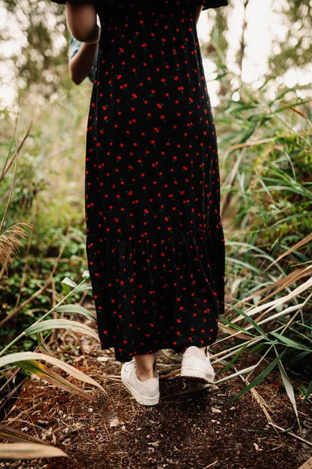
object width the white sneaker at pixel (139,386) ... 0.3 ft
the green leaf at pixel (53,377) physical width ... 0.1 ft
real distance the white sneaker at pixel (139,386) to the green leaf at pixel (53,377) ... 1.0 ft
